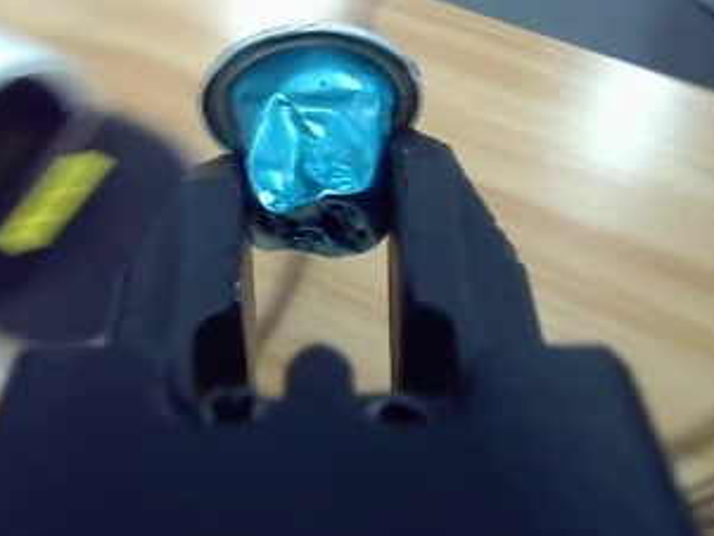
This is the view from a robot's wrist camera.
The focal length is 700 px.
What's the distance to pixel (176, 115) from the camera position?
Estimated at 49.6 centimeters.
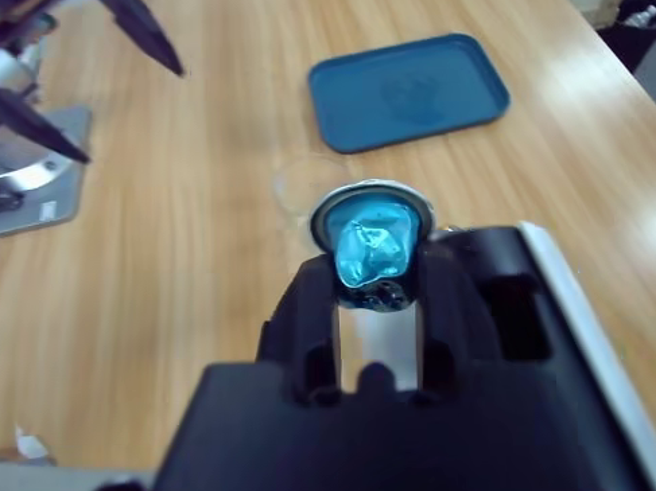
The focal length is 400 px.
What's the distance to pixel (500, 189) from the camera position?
Estimated at 43.7 centimeters.
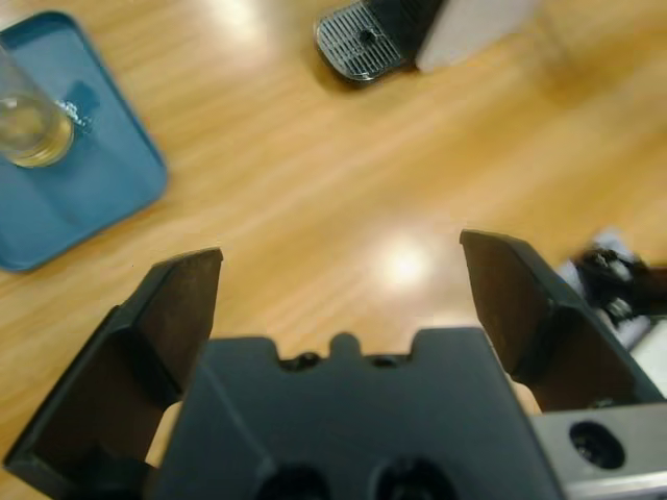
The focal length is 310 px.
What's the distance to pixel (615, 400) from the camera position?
Estimated at 6.1 centimeters.
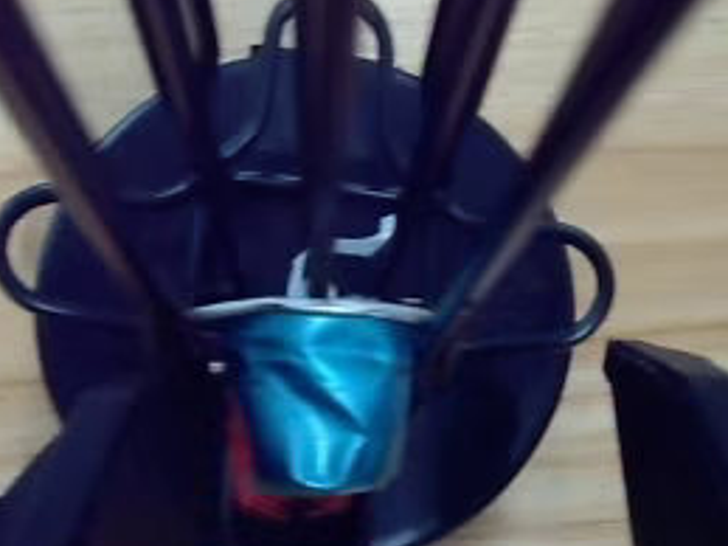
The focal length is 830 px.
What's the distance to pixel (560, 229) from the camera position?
Estimated at 16.5 centimeters.
